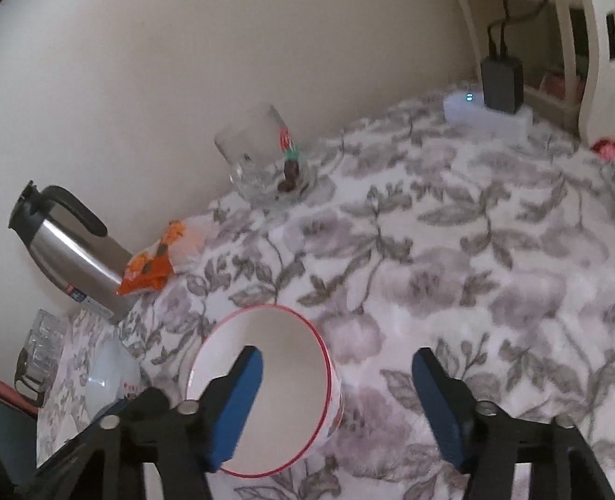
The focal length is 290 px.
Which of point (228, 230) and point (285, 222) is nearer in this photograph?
point (285, 222)

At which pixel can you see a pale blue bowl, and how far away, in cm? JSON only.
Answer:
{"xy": [109, 376], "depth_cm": 29.2}

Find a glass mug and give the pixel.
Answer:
[264,165]

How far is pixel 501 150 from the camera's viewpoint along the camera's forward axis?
0.255 metres

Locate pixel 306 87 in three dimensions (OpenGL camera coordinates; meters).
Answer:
(-0.007, 0.260, -0.406)

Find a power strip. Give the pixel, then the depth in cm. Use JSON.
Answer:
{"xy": [487, 113], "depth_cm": 26.5}

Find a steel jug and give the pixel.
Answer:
[72, 254]

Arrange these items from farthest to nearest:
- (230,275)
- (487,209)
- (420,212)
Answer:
(230,275), (420,212), (487,209)

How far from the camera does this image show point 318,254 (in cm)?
28.1

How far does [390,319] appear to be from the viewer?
205 millimetres

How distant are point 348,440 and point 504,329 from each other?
0.133 metres

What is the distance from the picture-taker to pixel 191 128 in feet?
1.357

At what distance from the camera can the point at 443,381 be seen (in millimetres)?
79

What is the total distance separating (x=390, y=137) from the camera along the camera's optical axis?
354 millimetres

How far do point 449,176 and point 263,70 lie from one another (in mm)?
316

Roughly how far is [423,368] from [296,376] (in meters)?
0.083

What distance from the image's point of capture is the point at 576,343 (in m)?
0.122

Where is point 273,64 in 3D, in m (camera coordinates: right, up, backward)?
(-0.059, 0.286, -0.374)

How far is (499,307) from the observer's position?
6.66 inches

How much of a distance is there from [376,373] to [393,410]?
0.031 m

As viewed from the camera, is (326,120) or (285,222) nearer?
(285,222)
